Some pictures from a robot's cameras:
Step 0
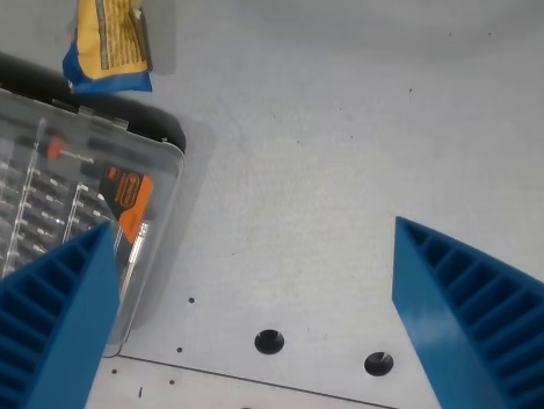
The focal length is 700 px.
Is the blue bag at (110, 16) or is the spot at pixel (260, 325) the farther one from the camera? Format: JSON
{"estimate": "spot at pixel (260, 325)"}

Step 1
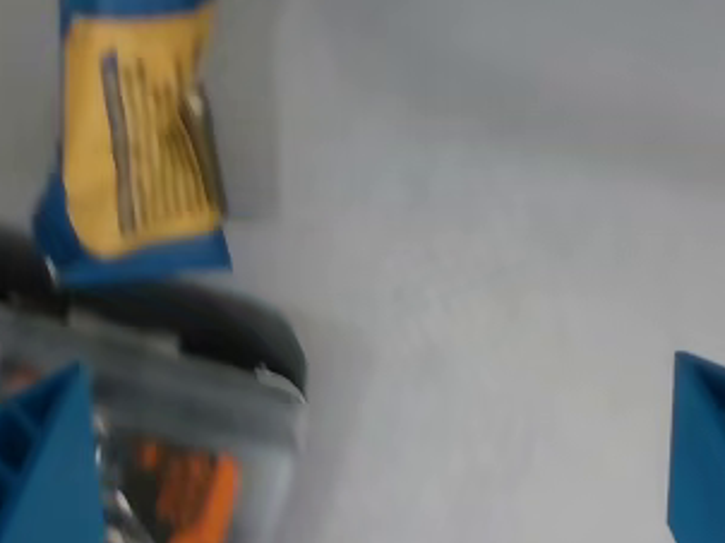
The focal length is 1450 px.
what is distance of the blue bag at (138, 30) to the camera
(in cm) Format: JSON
{"estimate_cm": 28.6}

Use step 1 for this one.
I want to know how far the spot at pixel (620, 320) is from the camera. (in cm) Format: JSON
{"estimate_cm": 34.3}

